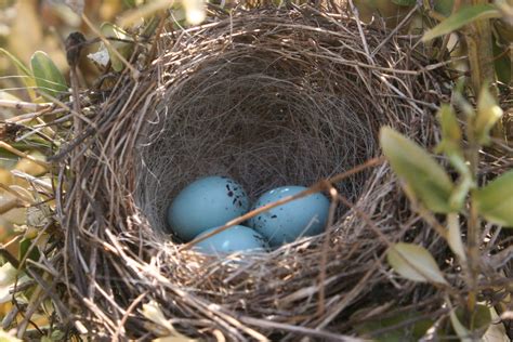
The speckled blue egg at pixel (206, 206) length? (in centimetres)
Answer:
roughly 2.0 cm
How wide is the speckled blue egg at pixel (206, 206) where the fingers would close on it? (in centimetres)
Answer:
roughly 1.2 cm
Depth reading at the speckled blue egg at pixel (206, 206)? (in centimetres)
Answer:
roughly 29.6 cm
